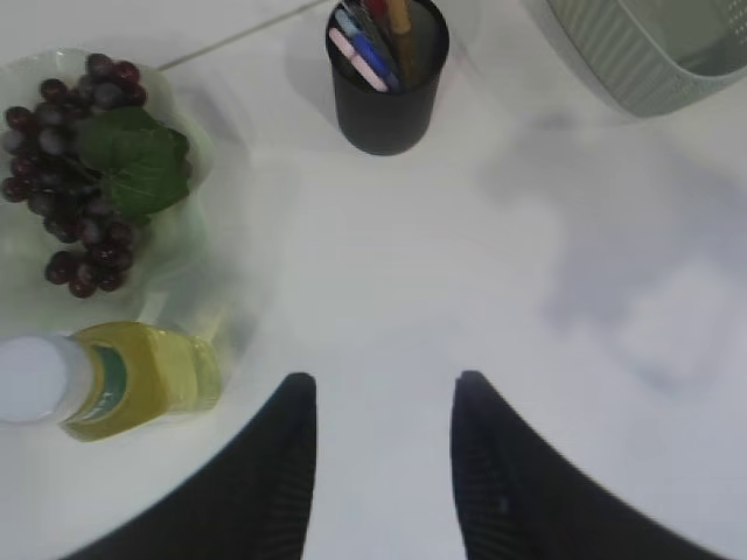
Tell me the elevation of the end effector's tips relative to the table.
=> 32.8cm
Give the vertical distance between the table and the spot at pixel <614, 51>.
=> 5.4cm
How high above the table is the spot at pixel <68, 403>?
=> 19.5cm
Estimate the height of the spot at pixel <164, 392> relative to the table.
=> 12.0cm
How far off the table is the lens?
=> 45.2cm
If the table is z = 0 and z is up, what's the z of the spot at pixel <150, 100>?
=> 6.1cm
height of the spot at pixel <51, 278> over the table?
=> 3.1cm
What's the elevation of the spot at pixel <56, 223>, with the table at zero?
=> 3.7cm
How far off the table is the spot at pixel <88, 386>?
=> 18.6cm
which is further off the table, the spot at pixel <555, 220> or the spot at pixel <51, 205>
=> The spot at pixel <51, 205>
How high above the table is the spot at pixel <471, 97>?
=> 0.0cm
